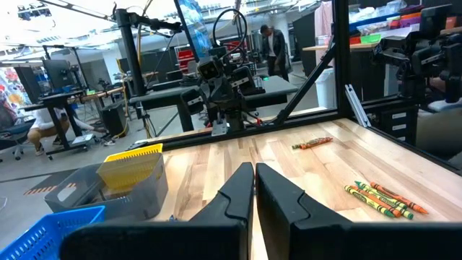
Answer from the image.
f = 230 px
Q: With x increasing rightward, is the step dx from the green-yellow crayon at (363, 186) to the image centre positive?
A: No
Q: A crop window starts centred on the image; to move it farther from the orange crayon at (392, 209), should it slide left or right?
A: Left
